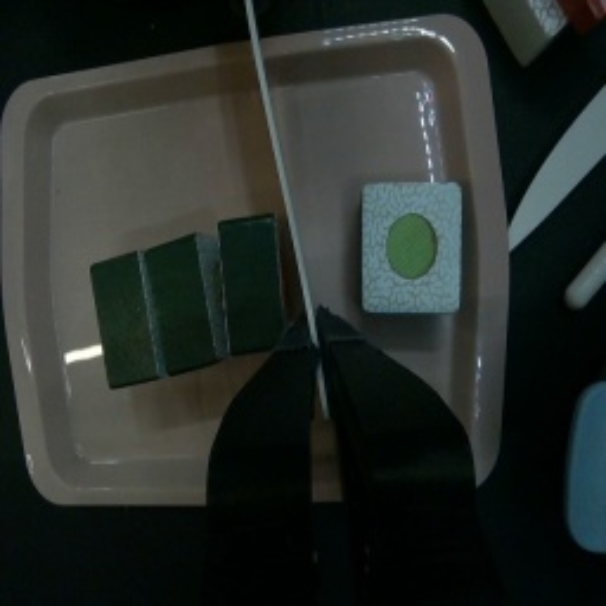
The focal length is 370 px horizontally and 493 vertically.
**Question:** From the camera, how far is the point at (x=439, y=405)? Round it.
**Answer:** 8 centimetres

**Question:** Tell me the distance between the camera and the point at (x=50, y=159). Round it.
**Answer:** 18 centimetres

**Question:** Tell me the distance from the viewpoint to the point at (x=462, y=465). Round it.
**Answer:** 7 centimetres

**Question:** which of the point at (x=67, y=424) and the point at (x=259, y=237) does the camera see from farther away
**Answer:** the point at (x=67, y=424)

